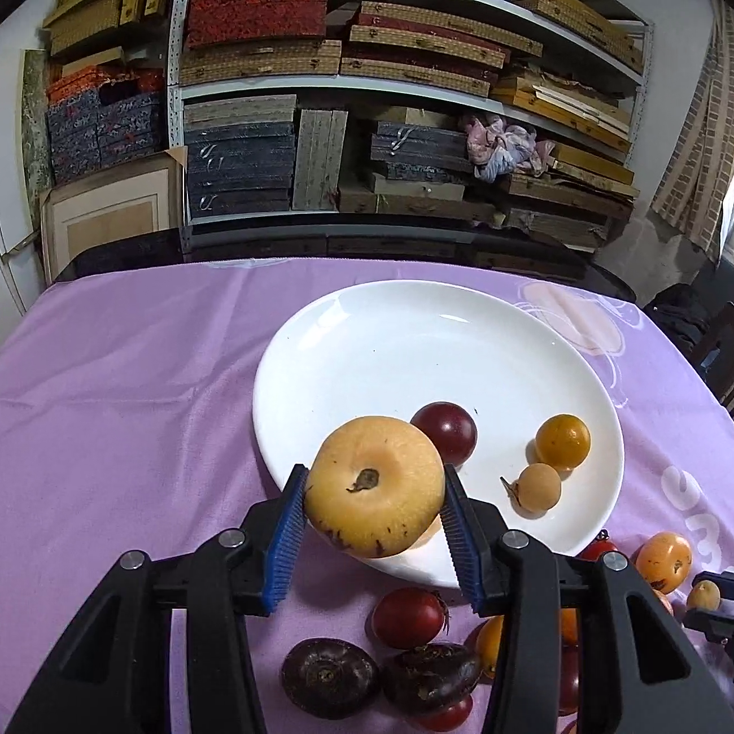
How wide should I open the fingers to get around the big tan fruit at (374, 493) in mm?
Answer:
Maybe 42 mm.
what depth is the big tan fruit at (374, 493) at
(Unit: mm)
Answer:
About 95 mm.
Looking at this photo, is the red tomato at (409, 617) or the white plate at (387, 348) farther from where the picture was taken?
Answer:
The more distant is the white plate.
